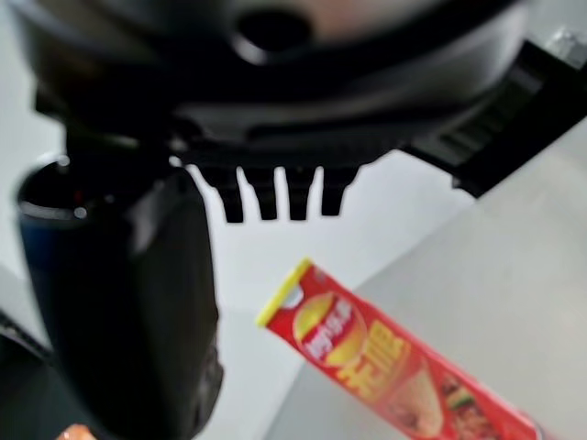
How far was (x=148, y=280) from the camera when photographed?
70 millimetres

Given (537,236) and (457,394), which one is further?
(537,236)

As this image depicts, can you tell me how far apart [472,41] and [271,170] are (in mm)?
89

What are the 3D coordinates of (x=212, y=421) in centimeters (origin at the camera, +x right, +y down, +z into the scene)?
(-21.1, 51.0, 73.3)

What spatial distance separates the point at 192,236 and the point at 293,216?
88 mm

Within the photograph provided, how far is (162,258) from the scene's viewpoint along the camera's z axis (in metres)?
0.074

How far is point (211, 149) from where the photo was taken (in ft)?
0.230

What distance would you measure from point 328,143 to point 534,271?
33.8cm

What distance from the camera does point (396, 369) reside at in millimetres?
207

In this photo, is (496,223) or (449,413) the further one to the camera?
(496,223)

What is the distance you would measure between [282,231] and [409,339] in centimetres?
78.9

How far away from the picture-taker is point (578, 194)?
29.6 cm

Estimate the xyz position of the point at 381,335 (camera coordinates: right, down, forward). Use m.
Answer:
(0.068, 0.081, 0.211)

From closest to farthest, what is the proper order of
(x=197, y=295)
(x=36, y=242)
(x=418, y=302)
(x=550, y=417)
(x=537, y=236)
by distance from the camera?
(x=36, y=242)
(x=197, y=295)
(x=550, y=417)
(x=537, y=236)
(x=418, y=302)

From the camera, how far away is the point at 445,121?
62 mm

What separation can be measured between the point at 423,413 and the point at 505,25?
0.236 meters

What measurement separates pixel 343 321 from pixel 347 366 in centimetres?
3.3

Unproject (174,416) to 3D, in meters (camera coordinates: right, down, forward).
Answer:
(-0.037, 0.060, 0.088)

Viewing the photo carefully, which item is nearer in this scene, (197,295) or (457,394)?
(197,295)

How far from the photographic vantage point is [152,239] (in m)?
0.070

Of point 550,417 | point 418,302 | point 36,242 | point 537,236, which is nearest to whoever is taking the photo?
point 36,242

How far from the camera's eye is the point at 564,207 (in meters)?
0.305

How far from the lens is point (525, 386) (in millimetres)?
218
